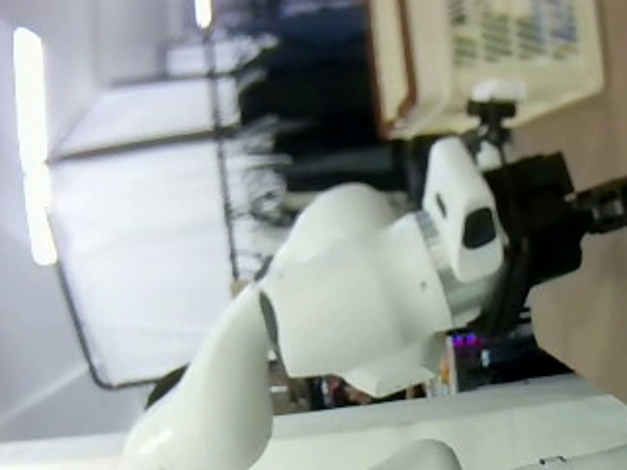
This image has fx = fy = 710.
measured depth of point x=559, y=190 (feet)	1.6
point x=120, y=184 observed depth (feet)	7.5
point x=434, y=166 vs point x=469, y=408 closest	point x=434, y=166
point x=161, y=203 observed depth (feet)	7.5
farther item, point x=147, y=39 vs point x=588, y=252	point x=147, y=39
